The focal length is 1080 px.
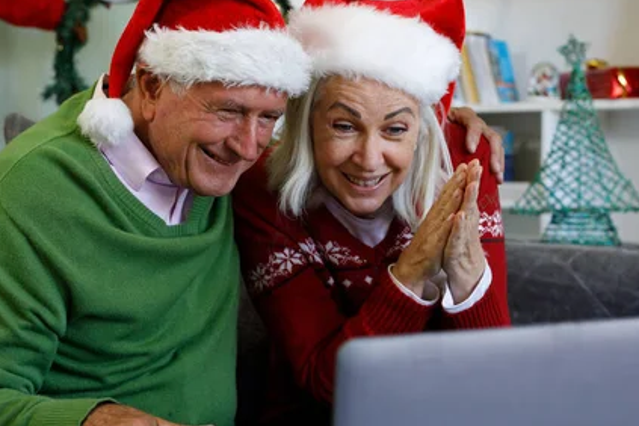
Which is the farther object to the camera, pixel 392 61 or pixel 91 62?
pixel 91 62

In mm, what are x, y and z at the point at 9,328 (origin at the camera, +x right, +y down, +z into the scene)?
(-335, 125, 1170)

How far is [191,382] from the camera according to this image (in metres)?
1.38

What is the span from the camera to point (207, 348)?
1.41 meters

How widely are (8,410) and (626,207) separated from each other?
6.51 ft

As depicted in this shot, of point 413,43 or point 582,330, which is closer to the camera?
point 582,330

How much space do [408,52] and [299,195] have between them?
0.25 metres

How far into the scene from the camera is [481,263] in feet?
4.70

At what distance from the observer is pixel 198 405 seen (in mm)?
1387

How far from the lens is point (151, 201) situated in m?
1.37

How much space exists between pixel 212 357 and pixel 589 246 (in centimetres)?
80

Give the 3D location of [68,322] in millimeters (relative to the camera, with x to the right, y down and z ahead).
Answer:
(-296, 129, 1276)

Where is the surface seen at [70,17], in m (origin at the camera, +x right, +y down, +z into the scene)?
(-0.69, -0.54, 3.01)

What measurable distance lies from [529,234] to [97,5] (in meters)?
1.66

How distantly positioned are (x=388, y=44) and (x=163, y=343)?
1.71 ft

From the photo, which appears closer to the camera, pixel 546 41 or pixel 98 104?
pixel 98 104

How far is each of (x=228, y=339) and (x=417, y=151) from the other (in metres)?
0.39

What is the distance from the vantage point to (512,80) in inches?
144

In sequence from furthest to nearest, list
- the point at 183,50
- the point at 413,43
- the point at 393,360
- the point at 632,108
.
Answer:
the point at 632,108 > the point at 413,43 > the point at 183,50 > the point at 393,360

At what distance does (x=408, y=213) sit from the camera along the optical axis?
5.23 feet

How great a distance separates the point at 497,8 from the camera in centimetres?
384

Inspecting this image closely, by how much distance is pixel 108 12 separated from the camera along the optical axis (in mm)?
3442

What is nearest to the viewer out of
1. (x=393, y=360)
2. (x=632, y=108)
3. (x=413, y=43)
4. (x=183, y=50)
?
(x=393, y=360)
